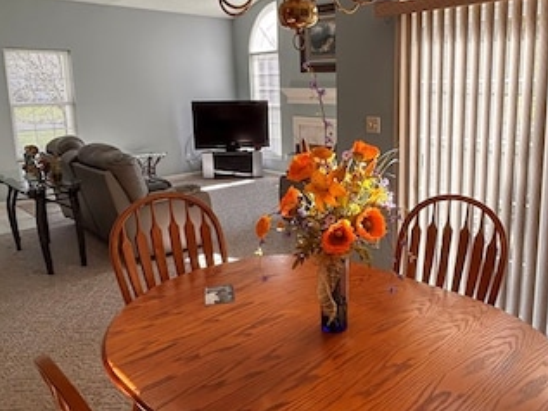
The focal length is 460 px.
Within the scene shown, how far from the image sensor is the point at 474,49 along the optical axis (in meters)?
2.30

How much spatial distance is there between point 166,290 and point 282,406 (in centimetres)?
79

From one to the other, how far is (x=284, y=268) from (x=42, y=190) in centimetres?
276

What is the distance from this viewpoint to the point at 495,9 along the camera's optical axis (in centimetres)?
217

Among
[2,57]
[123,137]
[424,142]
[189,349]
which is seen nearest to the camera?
[189,349]

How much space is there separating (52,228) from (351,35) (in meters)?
3.86

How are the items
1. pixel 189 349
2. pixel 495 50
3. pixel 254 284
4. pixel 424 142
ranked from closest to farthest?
pixel 189 349 → pixel 254 284 → pixel 495 50 → pixel 424 142

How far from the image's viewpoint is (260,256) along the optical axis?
1.89 m

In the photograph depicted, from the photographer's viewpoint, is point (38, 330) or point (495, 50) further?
point (38, 330)

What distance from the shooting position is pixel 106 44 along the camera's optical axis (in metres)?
6.72

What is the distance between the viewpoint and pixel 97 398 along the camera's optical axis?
241 cm

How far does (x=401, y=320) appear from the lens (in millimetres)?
1428

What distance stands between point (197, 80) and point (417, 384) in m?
7.23

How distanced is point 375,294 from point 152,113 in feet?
20.9

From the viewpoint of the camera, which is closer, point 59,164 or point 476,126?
point 476,126

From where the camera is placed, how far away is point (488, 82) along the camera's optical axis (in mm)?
2272

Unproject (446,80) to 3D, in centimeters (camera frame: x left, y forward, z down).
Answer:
(-101, 248, -73)

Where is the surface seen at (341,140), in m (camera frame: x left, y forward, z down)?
(-0.52, 3.34, -0.49)

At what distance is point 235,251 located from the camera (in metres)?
4.28

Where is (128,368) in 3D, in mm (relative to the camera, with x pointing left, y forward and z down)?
(366, 1328, 423)

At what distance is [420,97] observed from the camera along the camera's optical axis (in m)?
2.66

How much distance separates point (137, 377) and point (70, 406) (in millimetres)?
409

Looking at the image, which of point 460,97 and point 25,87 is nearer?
point 460,97
